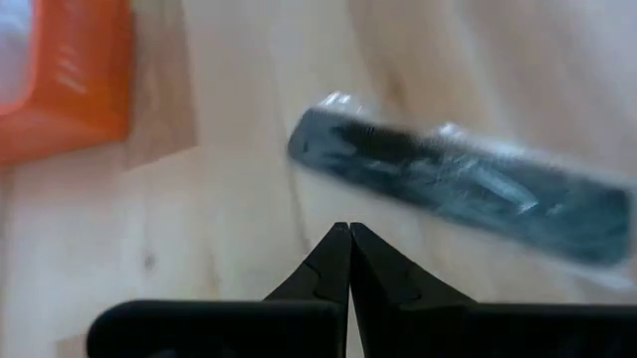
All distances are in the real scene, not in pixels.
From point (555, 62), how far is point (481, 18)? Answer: about 3 cm
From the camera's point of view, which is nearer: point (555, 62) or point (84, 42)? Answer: point (555, 62)
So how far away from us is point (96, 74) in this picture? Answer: about 16 cm
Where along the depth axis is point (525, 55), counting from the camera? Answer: about 13 cm
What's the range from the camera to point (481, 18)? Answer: about 13 cm
